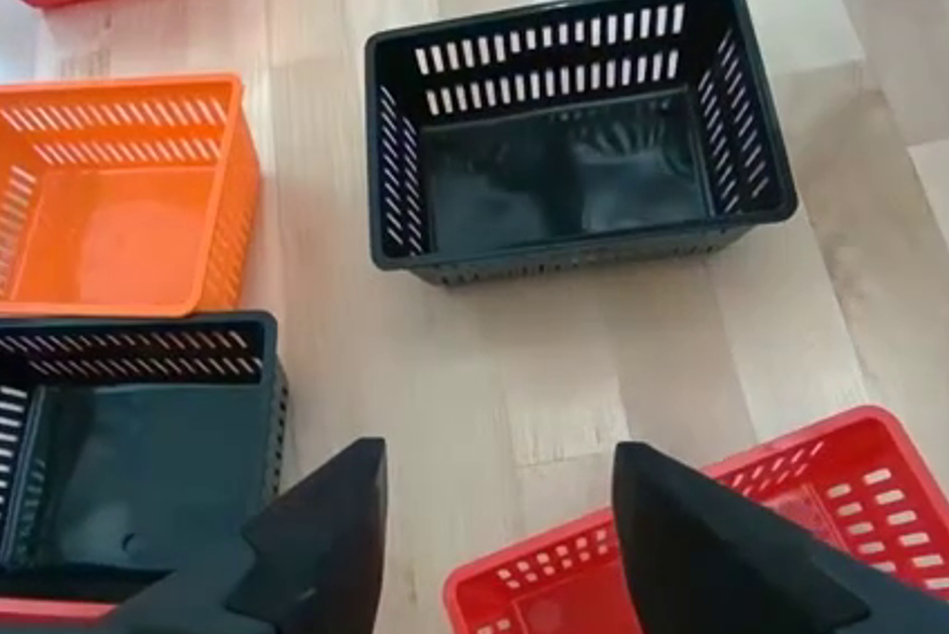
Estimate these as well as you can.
Which is at a greater distance from the camera, the orange basket at (83, 211) or the red basket at (536, 601)?

the orange basket

need width of the black basket at (576, 135)
(Unit: millimetres)

158 mm

Based on this photo, what's the distance between the red basket at (536, 601) and the black basket at (576, 135)? (Unit: millimetres)

213 mm

